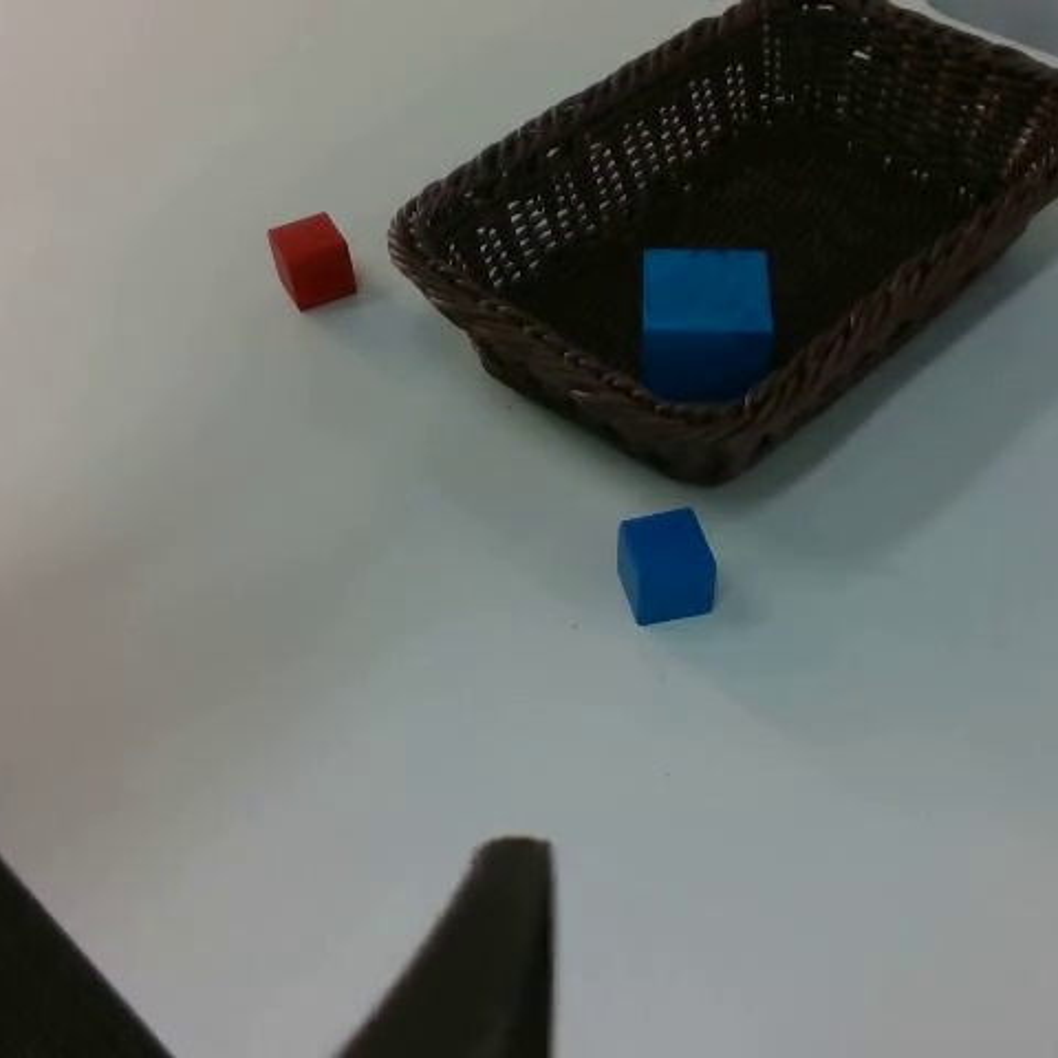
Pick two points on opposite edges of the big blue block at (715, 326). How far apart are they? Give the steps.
True span ≈ 4.8 cm
Edge pixels: (644, 326), (772, 326)
Span in the image = 772 - 644 = 128 px
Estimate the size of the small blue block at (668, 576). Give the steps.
True span ≈ 3.9 cm
Edge pixels: (655, 514), (677, 617)
Span in the image = √((677 - 655)² + (617 - 514)²) = 105 px
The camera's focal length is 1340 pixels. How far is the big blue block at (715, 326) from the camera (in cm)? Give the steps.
Depth = focal length · true span / span in the image = 1340 · 4.8 / 128 = 50.2 cm
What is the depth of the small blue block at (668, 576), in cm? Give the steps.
Depth = focal length · true span / span in the image = 1340 · 3.9 / 105 = 49.8 cm
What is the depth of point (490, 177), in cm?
57.6
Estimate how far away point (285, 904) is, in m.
0.425
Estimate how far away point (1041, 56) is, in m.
0.770
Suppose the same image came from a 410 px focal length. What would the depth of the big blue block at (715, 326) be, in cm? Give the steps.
Depth = focal length · true span / span in the image = 410 · 4.8 / 128 = 15.4 cm
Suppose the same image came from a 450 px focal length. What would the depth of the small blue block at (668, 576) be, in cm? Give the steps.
Depth = focal length · true span / span in the image = 450 · 3.9 / 105 = 16.7 cm
